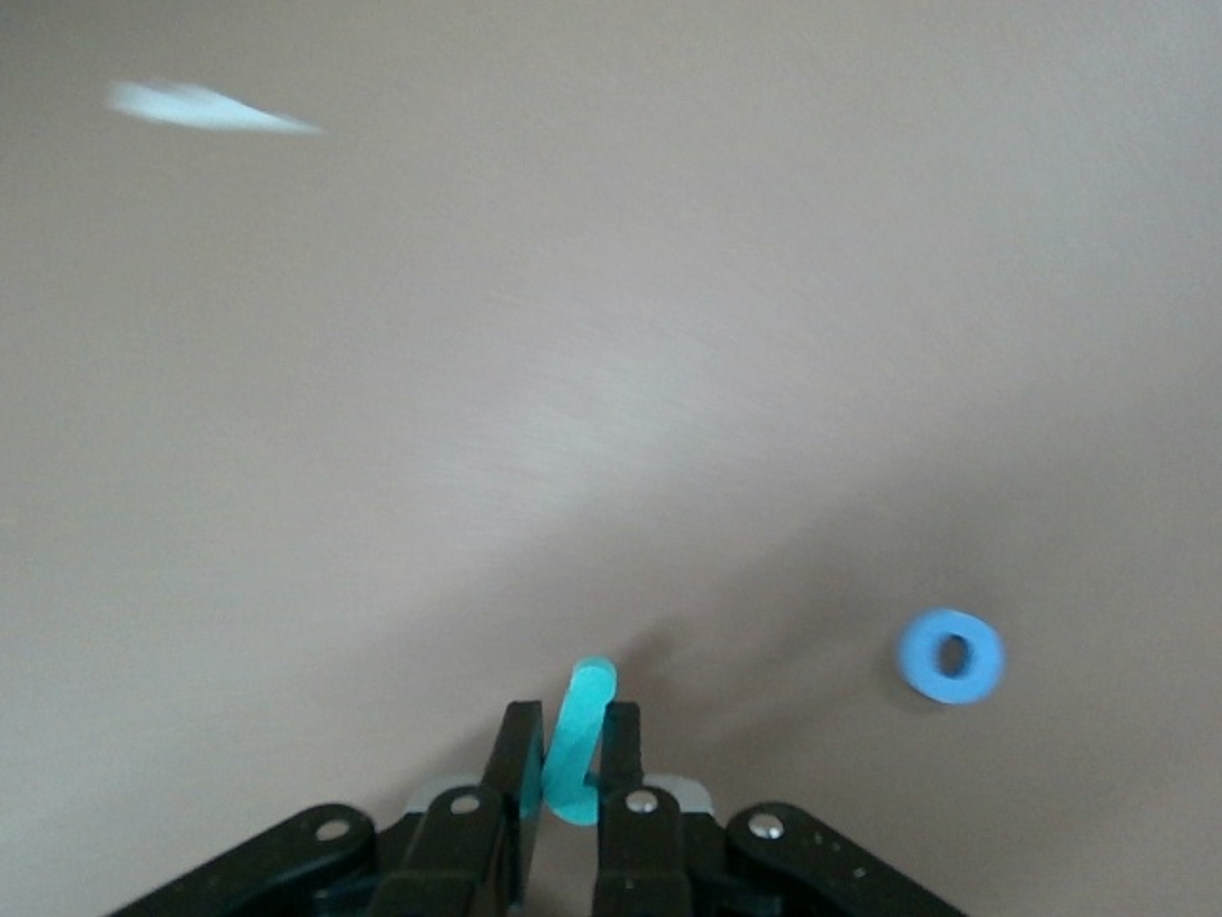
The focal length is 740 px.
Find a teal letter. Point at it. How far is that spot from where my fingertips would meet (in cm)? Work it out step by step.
Where the fingertips would meet: at (570, 746), depth: about 16.4 cm
Teal letter: at (575, 744), depth: about 14.5 cm
Ahead = object depth - fingertip depth = 14.5 - 16.4 = -1.9 cm
Right of the fingertips: about 0.2 cm
Down from the fingertips: about -0.8 cm
Straight-line distance = sqrt(ahead^2 + right^2 + down^2) = sqrt((-1.9)^2 + 0.2^2 + (-0.8)^2) = 2.1 cm
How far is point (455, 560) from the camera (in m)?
0.208
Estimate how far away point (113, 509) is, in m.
0.212
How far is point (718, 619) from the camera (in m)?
0.204
